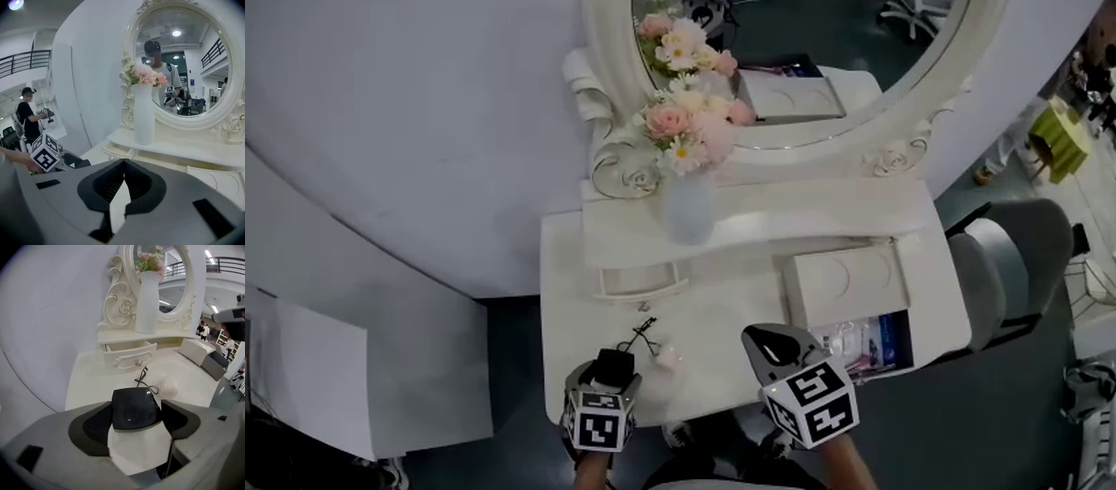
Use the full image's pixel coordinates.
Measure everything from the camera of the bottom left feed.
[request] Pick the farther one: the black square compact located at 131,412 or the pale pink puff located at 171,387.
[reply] The pale pink puff
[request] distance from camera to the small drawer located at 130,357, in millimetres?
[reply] Approx. 192mm
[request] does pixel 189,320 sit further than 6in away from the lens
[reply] Yes
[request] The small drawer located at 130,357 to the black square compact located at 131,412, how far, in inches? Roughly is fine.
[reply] Approx. 5in
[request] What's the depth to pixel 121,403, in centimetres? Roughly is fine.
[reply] Approx. 11cm
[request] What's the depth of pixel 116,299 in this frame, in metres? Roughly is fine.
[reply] Approx. 0.23m
